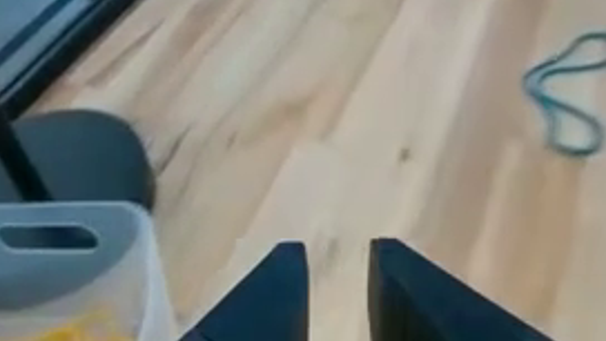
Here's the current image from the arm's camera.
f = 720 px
Q1. For this photo, is the point at (232, 67) or the point at (152, 203) closer to the camera?
A1. the point at (152, 203)

Q2. Let me know the depth of the point at (549, 172). Round it.
A2. about 42 cm

Q3. I'm wondering how far the point at (152, 203) is from the point at (408, 32). Round it.
A3. about 24 cm

Q4. How far is it from the point at (226, 192) over to the point at (549, 172)? Round it.
A4. about 19 cm

Q5. Which object has the greater depth, the point at (226, 192) or the point at (408, 32)?
A5. the point at (408, 32)

